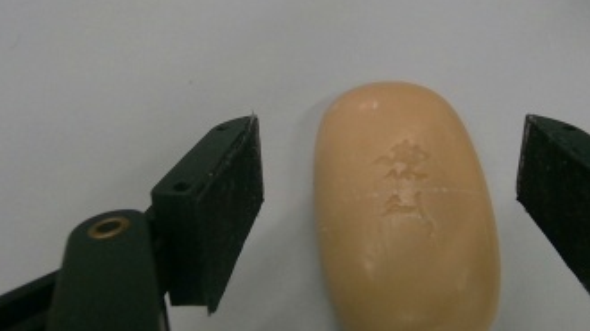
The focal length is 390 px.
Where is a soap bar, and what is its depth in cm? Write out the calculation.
Position in the image: (401, 197)
Edge pixels: (315, 207), (490, 207)
Apparent span = 490 - 315 = 175 px
Physical span ~ 5.5 cm
Distance from the camera = focal length * physical span / apparent span = 390 * 5.5 / 175 = 12.3 cm
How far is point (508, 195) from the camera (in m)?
0.144
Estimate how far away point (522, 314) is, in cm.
12.5
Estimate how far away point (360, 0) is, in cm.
18.9
